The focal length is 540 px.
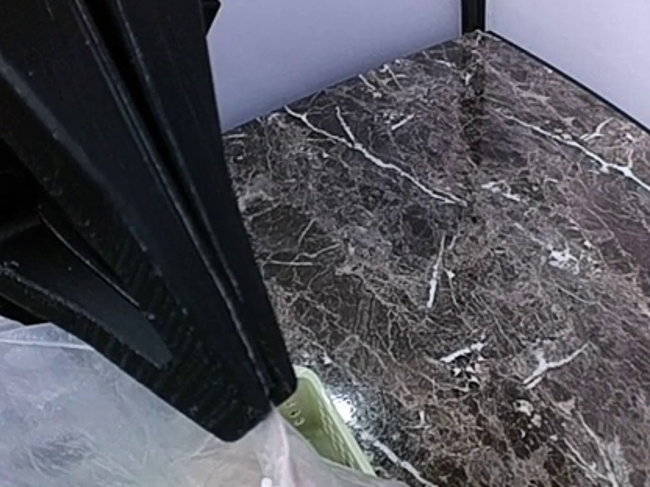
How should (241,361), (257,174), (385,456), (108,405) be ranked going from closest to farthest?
(241,361)
(108,405)
(385,456)
(257,174)

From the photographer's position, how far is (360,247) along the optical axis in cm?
52.2

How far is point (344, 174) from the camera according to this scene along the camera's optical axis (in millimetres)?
596

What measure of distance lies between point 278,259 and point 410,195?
154 millimetres

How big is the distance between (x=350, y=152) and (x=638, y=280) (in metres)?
0.35

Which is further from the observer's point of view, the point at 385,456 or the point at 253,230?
the point at 253,230

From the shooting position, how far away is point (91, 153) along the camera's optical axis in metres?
0.06

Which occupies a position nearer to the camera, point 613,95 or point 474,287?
point 474,287

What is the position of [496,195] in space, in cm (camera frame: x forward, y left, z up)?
(54.2, -17.9, 5.0)

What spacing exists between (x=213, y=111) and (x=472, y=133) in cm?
57.9

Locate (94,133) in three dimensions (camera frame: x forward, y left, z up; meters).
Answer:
(0.065, 0.030, 0.015)

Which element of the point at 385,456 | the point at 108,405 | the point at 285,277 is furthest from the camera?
the point at 285,277

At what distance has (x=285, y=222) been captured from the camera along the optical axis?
1.831 feet

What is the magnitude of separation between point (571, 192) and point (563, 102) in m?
0.17

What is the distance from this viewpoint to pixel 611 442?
0.36 metres

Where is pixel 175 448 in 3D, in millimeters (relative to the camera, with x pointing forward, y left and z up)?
(125, 37, -52)

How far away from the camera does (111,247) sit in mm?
68

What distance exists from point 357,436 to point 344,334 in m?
0.10

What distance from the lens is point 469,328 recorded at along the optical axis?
0.45m

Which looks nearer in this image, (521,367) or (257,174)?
(521,367)

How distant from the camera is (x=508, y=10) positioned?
74.5cm

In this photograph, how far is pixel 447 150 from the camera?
600mm

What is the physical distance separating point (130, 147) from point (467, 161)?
0.55m
